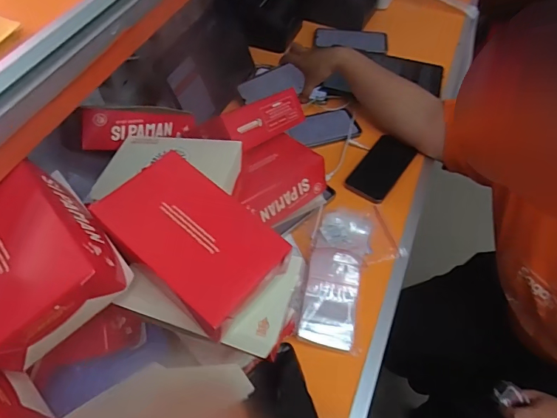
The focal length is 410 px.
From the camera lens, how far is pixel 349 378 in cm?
52.9

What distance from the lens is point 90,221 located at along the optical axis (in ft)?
1.325

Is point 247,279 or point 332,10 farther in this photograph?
point 332,10

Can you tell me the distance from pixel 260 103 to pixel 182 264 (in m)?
0.335

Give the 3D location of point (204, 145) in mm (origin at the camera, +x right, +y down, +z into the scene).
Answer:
(-103, -89, 577)

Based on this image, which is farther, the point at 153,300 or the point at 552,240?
the point at 552,240

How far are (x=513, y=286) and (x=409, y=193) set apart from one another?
232 millimetres

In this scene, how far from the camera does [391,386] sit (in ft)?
3.823

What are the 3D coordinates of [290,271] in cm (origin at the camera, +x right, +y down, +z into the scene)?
(1.4, 6.9, 46.0)

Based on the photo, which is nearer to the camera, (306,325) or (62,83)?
(62,83)

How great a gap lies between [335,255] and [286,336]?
0.435 ft

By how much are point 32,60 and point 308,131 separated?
1.572 feet

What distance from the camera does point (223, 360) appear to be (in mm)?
471

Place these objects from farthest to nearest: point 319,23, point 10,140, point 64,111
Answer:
point 319,23, point 64,111, point 10,140

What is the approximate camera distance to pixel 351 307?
0.565m

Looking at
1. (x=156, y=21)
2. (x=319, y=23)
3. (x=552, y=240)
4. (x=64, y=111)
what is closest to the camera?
(x=64, y=111)

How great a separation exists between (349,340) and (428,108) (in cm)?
42.0

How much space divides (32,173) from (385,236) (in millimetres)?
479

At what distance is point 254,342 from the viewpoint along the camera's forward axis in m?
0.421

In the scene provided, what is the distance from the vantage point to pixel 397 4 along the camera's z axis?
3.439 ft

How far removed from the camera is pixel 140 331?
0.504m

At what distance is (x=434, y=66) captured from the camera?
87.7 centimetres

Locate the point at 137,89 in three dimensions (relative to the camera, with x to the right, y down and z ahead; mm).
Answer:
(-274, -231, 804)
